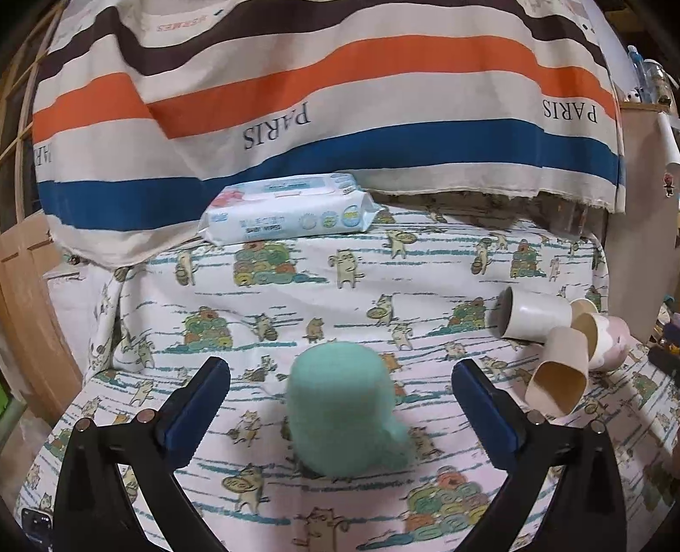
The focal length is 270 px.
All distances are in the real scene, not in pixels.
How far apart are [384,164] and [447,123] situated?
11.2 centimetres

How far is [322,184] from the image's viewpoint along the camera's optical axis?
31.9 centimetres

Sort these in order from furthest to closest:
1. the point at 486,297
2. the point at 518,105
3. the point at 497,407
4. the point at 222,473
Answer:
the point at 486,297
the point at 518,105
the point at 222,473
the point at 497,407

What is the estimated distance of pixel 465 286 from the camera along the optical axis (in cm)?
35.7

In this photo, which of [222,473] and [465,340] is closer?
[222,473]

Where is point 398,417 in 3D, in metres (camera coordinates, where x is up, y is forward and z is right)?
(-0.141, 0.235, 0.059)

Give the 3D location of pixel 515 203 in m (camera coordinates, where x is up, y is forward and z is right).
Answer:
(0.167, 0.489, 0.398)

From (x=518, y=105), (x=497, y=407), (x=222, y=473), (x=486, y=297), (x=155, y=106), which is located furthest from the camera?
(x=486, y=297)

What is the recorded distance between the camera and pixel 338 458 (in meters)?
0.166

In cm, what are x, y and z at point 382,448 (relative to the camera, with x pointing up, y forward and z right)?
(-13.8, 17.8, 3.5)

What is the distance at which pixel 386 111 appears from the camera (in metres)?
0.308

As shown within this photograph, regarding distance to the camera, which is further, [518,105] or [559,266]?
[559,266]

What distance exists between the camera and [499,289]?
1.205 feet

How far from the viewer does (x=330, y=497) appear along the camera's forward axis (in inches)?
6.02

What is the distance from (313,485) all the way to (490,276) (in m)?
0.357

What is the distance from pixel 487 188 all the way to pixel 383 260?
189 mm

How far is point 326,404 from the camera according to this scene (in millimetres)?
161

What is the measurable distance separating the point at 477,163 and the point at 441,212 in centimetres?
11.8

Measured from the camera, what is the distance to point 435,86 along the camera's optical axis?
0.281 metres

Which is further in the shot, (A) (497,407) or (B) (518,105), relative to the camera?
(B) (518,105)

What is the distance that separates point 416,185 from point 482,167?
10.4 centimetres

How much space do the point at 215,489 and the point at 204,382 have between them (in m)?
0.164

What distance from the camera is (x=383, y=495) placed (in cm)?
15.2
